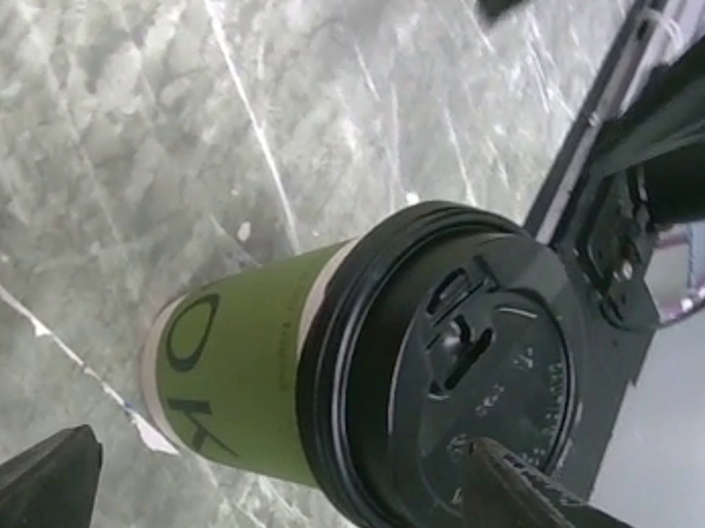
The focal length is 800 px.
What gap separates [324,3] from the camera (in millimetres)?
360

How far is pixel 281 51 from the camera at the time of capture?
13.30 inches

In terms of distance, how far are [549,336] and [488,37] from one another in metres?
0.278

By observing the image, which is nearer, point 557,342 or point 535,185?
point 557,342

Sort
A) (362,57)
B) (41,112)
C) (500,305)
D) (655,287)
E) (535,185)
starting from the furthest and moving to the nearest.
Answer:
(655,287)
(535,185)
(362,57)
(41,112)
(500,305)

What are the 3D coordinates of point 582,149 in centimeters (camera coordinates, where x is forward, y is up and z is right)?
(52.2, 7.1, 14.4)

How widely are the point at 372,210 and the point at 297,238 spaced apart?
0.050m

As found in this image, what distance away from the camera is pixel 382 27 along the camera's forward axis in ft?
1.272

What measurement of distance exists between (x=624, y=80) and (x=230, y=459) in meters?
0.444

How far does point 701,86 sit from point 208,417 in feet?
0.547

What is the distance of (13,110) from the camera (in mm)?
250

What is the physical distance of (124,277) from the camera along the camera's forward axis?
0.271 meters

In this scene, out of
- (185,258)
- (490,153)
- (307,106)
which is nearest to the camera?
(185,258)

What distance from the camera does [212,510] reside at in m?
0.285

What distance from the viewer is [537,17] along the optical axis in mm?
494

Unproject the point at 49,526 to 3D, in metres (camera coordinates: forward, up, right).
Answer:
(0.117, -0.040, -0.047)

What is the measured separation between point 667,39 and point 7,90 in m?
0.522

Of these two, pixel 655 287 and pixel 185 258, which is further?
pixel 655 287

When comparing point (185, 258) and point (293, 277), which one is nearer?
point (293, 277)

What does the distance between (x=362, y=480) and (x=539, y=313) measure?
2.60 inches

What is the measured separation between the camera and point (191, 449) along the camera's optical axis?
0.265m

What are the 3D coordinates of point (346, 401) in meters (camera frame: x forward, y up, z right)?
(0.182, -0.032, -0.001)

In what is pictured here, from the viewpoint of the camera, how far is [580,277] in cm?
49.6
